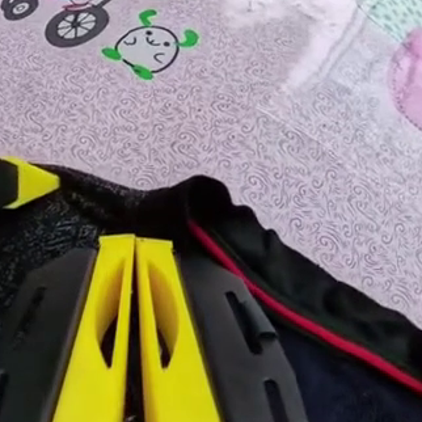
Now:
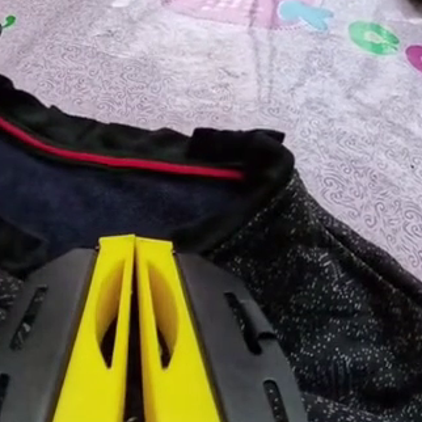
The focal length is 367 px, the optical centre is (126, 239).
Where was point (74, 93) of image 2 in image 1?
[292, 208]
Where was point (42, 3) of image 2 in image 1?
[236, 27]
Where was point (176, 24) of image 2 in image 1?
[409, 139]
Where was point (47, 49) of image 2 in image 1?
[247, 107]
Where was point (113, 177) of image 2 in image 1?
[333, 361]
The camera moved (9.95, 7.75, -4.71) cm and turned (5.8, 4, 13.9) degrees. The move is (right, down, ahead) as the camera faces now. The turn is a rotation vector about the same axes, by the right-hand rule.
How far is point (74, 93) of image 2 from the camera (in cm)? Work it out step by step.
Match in image 1: (292, 208)
Lens distortion: too large to triangulate
Depth by eye: about 22.6 cm
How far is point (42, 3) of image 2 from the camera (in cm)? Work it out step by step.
Match in image 1: (236, 27)
Lens distortion: too large to triangulate
Depth by eye: about 28.4 cm
